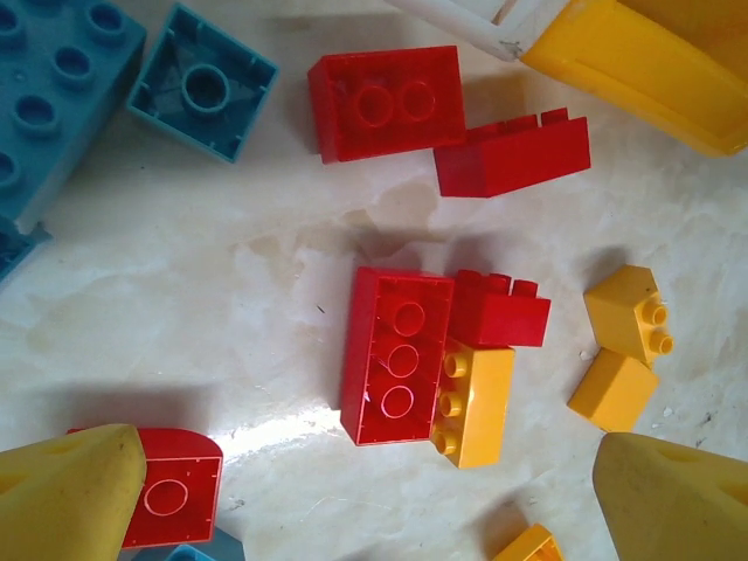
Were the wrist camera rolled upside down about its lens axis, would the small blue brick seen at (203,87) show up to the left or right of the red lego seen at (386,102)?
right
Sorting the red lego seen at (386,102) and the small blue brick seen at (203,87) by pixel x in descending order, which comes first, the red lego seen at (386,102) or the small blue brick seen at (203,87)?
the red lego
